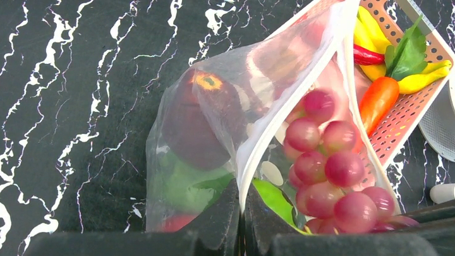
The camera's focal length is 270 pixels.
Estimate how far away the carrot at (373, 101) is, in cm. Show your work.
Physical size ~ 4.3 cm
Edges: (364, 95), (388, 112)
Size in pixels = sqrt((388 - 364)**2 + (112 - 95)**2) = 29 px
Distance = focal length * physical size / size in pixels = 270 * 4.3 / 29 = 40.0 cm
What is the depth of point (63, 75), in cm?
30.4
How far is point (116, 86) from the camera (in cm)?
32.1
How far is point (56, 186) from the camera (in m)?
0.28
